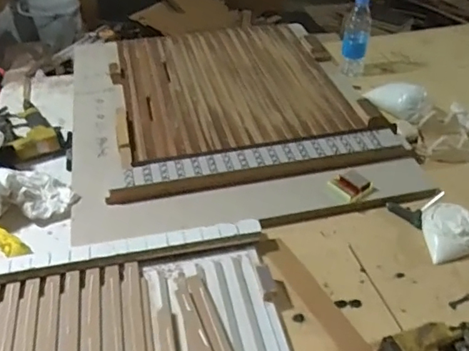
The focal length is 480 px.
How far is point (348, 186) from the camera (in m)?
0.910
